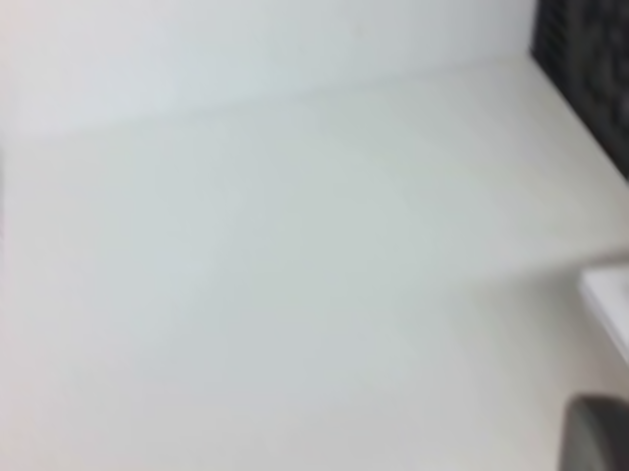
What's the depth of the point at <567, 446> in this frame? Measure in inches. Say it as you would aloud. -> four inches
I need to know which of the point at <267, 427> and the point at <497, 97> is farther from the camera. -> the point at <497, 97>
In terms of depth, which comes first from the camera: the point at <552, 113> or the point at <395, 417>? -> the point at <395, 417>
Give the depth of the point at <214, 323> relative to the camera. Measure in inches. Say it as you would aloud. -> twenty inches
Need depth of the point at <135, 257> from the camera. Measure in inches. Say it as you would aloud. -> twenty-two inches
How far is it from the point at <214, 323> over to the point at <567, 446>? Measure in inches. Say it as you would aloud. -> sixteen inches
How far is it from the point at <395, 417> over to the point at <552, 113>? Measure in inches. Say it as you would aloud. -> eleven inches
